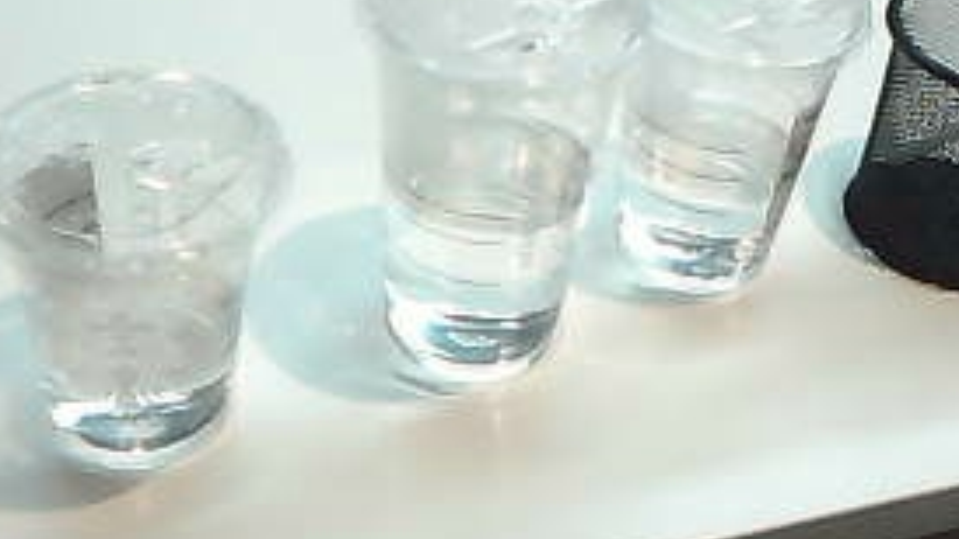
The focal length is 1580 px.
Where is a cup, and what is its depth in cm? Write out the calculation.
Position in the image: (127, 187)
Edges: (90, 75), (216, 420)
Apparent span = sqrt((216 - 90)^2 + (420 - 75)^2) = 367 px
Actual span: about 12.2 cm
Depth = focal length * actual span / apparent span = 1580 * 12.2 / 367 = 52.5 cm
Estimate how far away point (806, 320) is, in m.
0.62
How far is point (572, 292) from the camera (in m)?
0.62
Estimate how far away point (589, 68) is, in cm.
49.7
